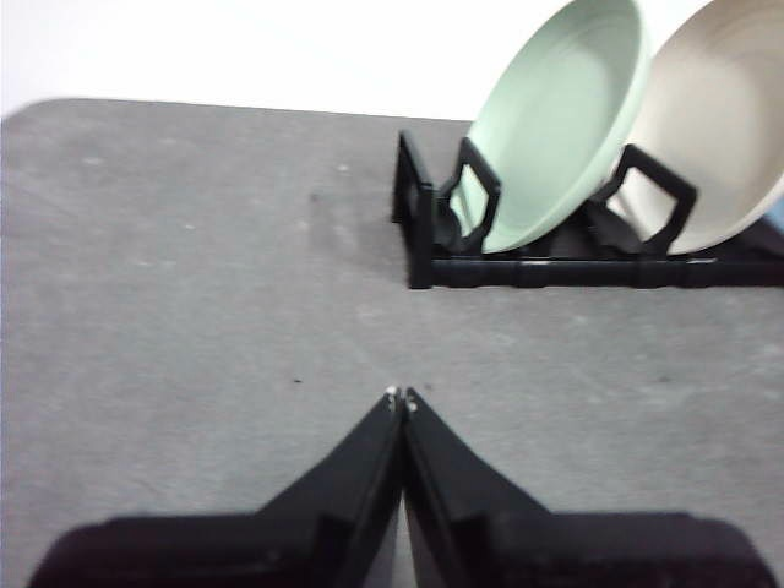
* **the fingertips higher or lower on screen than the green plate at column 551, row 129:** Lower.
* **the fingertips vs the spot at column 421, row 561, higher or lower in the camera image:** Higher.
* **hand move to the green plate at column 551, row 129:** Right 0.113 metres / up 0.042 metres / forward 0.322 metres.
